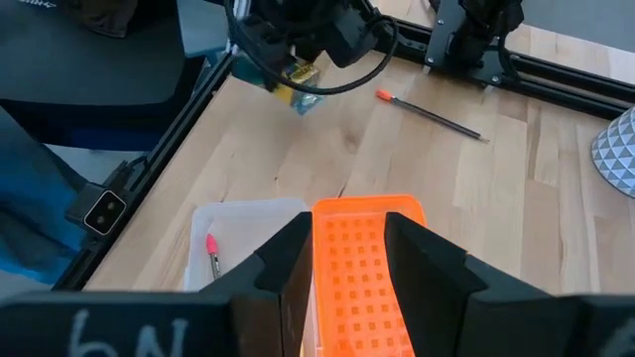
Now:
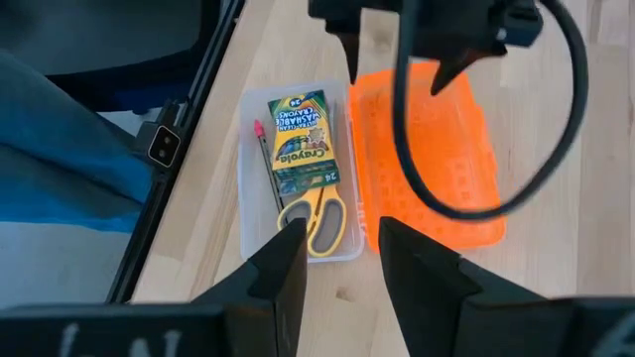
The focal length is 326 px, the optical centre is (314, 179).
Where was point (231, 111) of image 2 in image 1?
[189, 183]
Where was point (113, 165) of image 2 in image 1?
[43, 204]
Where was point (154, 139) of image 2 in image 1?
[95, 205]
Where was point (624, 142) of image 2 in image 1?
[556, 277]
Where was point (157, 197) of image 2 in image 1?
[82, 267]
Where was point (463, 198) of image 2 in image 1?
hidden
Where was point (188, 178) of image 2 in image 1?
[124, 249]
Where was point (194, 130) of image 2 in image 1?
[145, 196]
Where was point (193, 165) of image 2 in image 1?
[135, 235]
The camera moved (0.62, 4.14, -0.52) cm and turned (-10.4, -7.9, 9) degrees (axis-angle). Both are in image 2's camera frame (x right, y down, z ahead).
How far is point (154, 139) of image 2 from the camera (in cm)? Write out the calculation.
Match in image 1: (95, 205)
Lens distortion: small
Corrected for the turn = (95, 205) rotated by (10.4, 7.9, -9) degrees = (158, 174)
Parallax in y = 174 − 139 = 35 px
Pixels from centre = 174 − 179 = -5 px
Depth = (focal length × move down − pixels from centre × move ahead) / parallax = (326 × 4.14 − (-5) × (-0.52)) / 35 = (1349.64 − 2.6) / 35 = 1347.04 / 35 = 38.5 cm
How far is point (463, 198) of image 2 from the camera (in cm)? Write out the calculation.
Match in image 1: hidden, so can't triangulate
Estimated depth ≈ 36.1 cm
